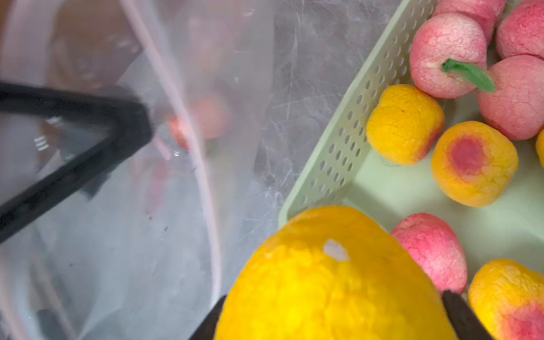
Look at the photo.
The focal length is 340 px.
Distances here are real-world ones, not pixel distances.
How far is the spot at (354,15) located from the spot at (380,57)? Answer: 14.2 centimetres
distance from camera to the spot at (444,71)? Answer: 24.1 centimetres
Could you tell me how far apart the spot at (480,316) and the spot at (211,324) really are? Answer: 19.9 centimetres
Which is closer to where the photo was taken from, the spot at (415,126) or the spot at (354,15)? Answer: The spot at (415,126)
